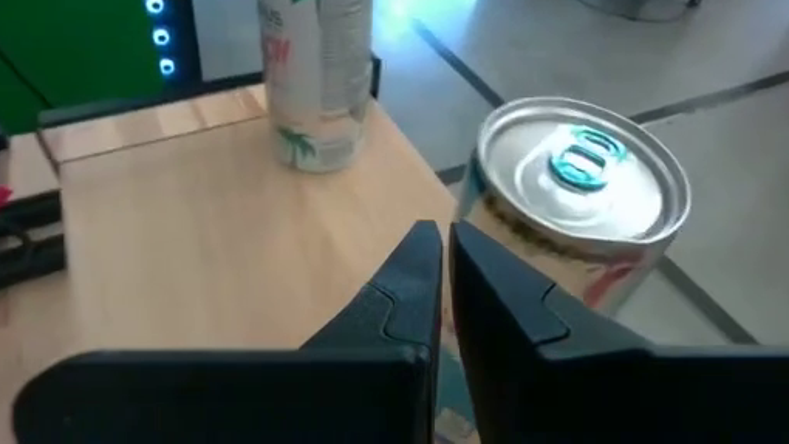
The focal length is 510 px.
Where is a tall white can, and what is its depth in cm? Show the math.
Position in the image: (314, 27)
Edges: (260, 30), (372, 30)
Apparent span = 372 - 260 = 112 px
Real span: about 5.3 cm
Distance = focal length * real span / apparent span = 510 * 5.3 / 112 = 24.1 cm
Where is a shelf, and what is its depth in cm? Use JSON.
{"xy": [180, 243], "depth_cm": 25.2}
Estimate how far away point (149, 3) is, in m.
1.575
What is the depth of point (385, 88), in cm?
207.7
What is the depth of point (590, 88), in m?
2.234
